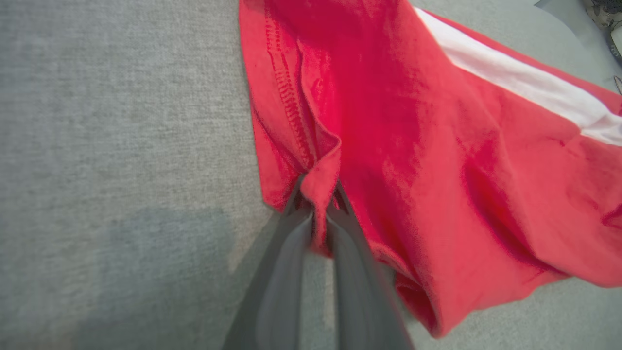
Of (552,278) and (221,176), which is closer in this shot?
(221,176)

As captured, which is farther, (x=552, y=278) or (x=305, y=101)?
(x=552, y=278)

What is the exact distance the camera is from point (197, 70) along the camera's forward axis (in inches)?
3.60

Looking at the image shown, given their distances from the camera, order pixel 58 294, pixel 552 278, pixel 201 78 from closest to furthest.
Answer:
pixel 58 294
pixel 201 78
pixel 552 278

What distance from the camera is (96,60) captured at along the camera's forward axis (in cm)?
7.9

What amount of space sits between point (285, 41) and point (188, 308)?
0.116 m

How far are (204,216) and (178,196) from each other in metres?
0.011

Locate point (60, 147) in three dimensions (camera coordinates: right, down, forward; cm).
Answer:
(-7.9, -0.7, 7.1)

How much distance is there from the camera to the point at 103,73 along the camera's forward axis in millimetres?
79

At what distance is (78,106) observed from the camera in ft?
0.246

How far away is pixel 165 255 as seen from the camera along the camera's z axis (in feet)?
0.250

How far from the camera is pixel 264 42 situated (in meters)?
0.108

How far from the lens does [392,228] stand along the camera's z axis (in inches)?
3.99

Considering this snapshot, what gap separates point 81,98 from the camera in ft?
0.249

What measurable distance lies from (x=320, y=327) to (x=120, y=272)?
71mm

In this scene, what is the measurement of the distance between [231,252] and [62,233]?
50 mm

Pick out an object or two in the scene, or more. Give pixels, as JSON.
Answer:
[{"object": "garment", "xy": [438, 156]}]

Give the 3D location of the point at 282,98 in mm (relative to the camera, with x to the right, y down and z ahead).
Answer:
(-12, -30, 104)
